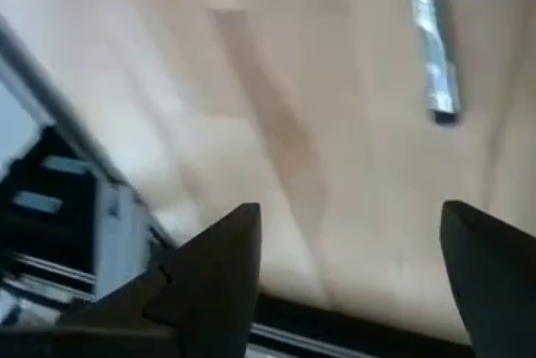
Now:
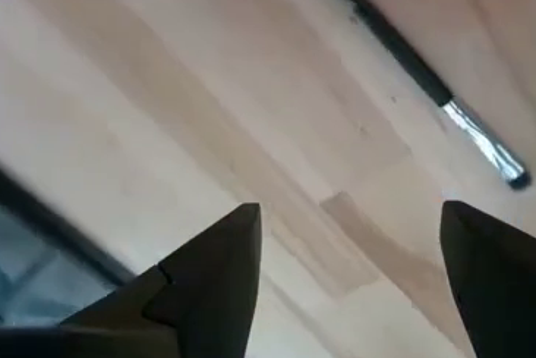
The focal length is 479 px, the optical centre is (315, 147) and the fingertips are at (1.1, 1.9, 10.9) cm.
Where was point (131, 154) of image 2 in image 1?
out of view
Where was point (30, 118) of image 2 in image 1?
out of view
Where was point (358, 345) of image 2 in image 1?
[198, 158]
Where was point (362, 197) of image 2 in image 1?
[266, 33]
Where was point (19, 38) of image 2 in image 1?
out of view
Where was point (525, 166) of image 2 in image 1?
[463, 106]
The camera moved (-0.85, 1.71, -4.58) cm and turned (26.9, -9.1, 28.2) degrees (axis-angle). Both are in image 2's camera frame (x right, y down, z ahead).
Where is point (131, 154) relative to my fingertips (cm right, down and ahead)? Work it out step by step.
In image 1: out of view, so can't triangulate
Depth ≈ 18.8 cm
Right of the camera = (x - centre x) · depth / focal length = (131 - 315) · 18.8 / 479 = -7.2 cm
Down from the camera = (y - centre y) · depth / focal length = (154 - 147) · 18.8 / 479 = 0.3 cm
Offset = (right, down, depth) - fingertips = (-7.2, 0.3, 18.8) - (1.1, 1.9, 10.9) = (-8.3, -1.6, 7.9) cm
Between the fingers? no
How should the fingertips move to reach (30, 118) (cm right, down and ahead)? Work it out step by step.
In image 1: out of view, so can't triangulate
Depth ≈ 18.3 cm
Right of the camera = (x - centre x) · depth / focal length = (30 - 315) · 18.3 / 479 = -10.9 cm
Down from the camera = (y - centre y) · depth / focal length = (118 - 147) · 18.3 / 479 = -1.1 cm
Offset = (right, down, depth) - fingertips = (-10.9, -1.1, 18.3) - (1.1, 1.9, 10.9) = (-12.0, -3.0, 7.4) cm
Between the fingers? no
